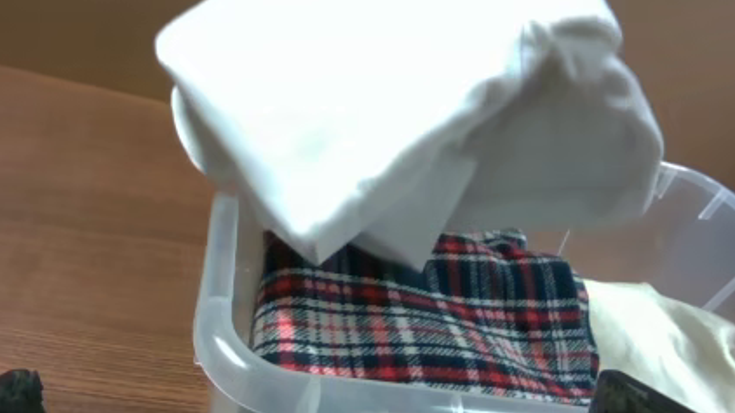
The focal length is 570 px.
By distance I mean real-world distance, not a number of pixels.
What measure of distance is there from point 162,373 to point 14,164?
227mm

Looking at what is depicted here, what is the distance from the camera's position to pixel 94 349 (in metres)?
0.295

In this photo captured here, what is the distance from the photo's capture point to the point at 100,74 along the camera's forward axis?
0.549 meters

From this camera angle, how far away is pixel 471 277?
28.5 cm

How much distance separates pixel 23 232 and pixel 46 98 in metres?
0.208

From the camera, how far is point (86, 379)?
27.9 cm

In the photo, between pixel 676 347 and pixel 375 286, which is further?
pixel 676 347

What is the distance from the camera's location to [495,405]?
170 millimetres

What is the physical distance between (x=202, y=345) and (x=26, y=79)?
19.55 inches

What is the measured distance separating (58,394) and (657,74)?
2.146ft

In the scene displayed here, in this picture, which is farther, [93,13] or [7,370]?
[93,13]

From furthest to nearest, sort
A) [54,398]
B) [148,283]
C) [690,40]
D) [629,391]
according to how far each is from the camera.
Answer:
[690,40]
[148,283]
[54,398]
[629,391]

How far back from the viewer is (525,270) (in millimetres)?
301

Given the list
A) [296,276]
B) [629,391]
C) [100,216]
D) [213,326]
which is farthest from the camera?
[100,216]

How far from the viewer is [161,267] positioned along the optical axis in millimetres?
367

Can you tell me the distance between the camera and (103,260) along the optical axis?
1.165ft

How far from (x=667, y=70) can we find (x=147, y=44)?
0.561m

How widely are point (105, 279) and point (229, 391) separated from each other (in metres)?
0.231

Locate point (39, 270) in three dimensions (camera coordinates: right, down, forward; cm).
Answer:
(-20.0, 3.9, 32.7)

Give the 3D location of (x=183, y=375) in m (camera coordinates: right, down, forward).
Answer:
(-0.101, 0.092, 0.302)

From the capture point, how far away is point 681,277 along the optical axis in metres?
0.468

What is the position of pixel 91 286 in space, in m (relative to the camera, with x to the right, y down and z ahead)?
(-0.169, 0.049, 0.333)

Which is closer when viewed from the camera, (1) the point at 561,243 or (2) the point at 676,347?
(2) the point at 676,347
